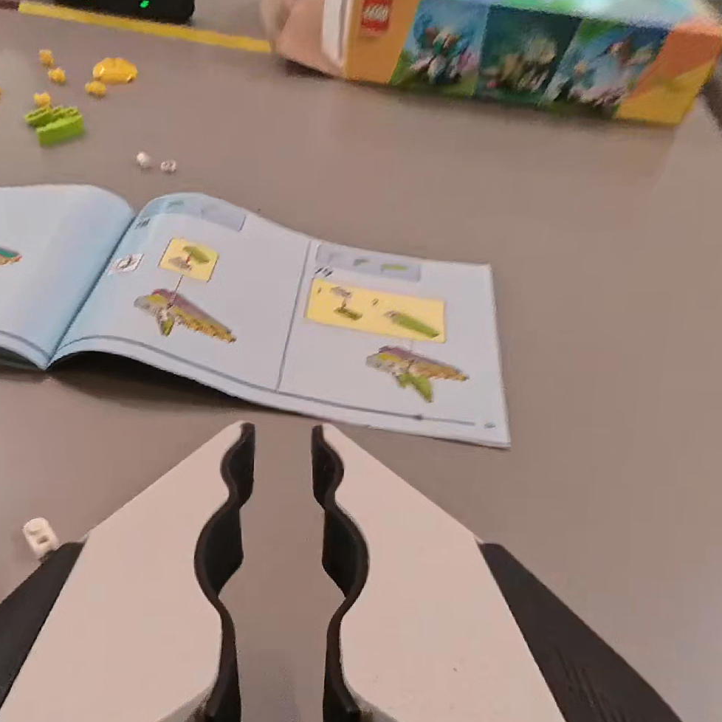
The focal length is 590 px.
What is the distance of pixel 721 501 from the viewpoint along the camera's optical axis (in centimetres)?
24.1

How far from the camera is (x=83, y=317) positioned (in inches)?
9.71

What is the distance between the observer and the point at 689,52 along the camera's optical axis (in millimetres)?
505

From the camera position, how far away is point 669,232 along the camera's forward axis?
405 mm

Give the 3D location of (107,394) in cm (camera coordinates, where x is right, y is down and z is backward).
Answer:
(-10.3, 1.4, -23.0)

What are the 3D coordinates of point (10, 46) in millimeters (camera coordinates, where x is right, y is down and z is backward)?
(-270, -232, -480)

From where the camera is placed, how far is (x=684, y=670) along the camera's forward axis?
0.601 ft

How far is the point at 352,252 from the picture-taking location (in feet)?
1.101

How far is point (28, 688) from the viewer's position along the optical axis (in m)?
0.061

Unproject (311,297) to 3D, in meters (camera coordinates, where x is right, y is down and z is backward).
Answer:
(-0.026, -0.027, -0.297)

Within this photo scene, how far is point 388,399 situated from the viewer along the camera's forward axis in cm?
25.4

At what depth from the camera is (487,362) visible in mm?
282
